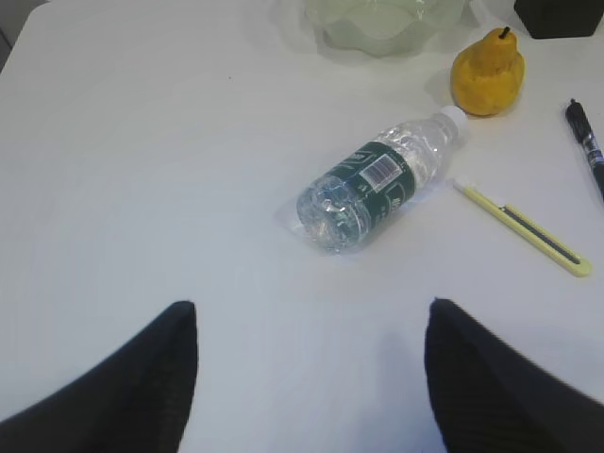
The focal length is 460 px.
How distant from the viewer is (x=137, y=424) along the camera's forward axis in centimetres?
8.2

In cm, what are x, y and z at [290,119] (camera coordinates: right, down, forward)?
(-1.3, -9.5, 47.7)

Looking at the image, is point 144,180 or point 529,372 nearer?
point 529,372

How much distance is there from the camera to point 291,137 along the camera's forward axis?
461 millimetres

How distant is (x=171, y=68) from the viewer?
20.90 inches

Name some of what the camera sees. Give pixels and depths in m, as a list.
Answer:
- pear (488, 72): 0.434 m

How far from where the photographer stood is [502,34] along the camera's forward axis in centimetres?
41.2

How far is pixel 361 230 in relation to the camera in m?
0.351

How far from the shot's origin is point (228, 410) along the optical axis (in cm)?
30.9

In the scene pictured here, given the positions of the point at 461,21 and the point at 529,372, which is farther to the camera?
the point at 461,21

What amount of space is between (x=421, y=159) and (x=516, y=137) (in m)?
0.136

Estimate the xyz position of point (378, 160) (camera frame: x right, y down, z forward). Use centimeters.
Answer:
(6.0, -4.0, 36.4)

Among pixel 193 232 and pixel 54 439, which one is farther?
pixel 193 232

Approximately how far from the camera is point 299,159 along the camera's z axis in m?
0.443

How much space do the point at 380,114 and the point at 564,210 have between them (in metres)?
0.191

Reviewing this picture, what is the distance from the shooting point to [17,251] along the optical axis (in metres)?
0.390

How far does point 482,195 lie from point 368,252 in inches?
4.46

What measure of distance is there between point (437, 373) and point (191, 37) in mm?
545
